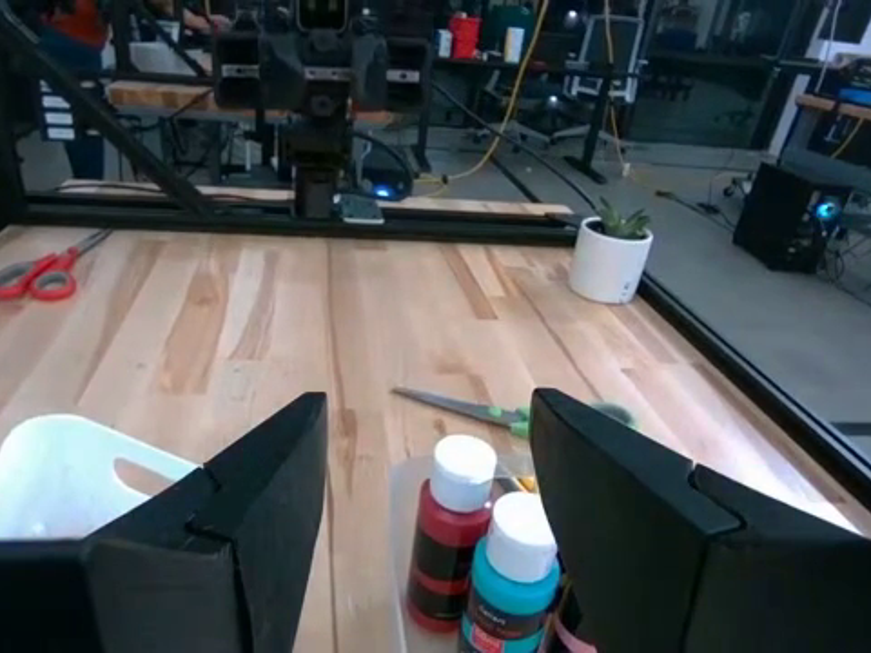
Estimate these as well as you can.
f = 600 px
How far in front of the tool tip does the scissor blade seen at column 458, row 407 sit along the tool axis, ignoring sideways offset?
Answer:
About 0.308 meters.
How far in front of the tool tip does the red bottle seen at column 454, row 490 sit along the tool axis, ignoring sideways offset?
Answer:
About 0.111 meters.
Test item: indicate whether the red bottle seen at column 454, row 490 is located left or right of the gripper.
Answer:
Right.
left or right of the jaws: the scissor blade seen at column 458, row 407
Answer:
Right.
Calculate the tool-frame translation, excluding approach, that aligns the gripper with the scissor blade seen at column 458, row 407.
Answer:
Right by 0.045 meters; down by 0.166 meters.
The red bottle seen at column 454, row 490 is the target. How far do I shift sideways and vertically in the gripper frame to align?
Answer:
Right by 0.018 meters; down by 0.097 meters.
